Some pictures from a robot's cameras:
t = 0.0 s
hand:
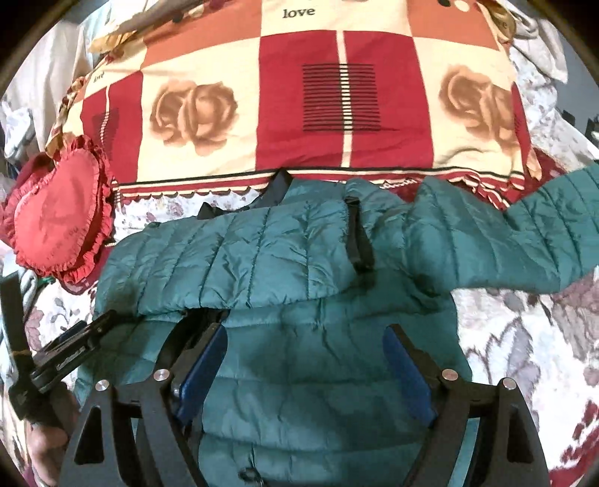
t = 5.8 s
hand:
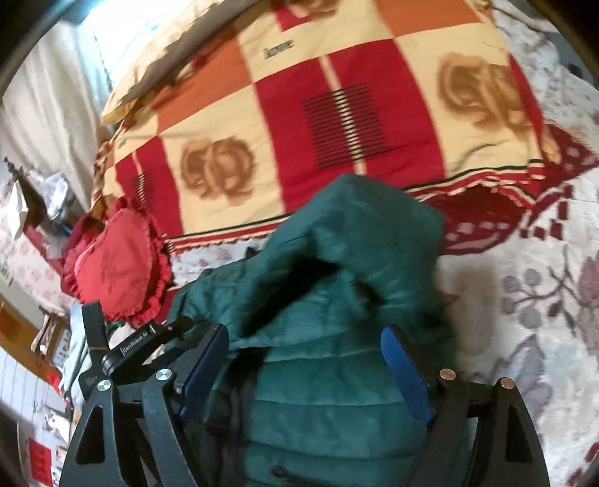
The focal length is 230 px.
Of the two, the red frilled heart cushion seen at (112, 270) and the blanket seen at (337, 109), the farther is the red frilled heart cushion.
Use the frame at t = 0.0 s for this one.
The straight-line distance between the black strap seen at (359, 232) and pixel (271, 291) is 97 mm.
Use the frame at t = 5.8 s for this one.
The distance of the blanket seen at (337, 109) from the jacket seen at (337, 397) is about 388 mm.
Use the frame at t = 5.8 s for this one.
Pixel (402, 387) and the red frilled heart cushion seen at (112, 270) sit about 731 mm from each other.
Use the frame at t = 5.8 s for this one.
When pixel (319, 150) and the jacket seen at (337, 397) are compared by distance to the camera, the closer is the jacket seen at (337, 397).
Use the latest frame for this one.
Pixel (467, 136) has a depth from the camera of 236 mm.
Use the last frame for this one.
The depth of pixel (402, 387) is 83 mm.
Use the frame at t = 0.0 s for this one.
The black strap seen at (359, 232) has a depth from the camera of 211 mm.
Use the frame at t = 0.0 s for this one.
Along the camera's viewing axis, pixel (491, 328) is 153 mm out.
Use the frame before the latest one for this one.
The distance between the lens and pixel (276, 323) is 180 mm.
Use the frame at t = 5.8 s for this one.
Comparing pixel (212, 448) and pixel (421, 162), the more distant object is pixel (421, 162).
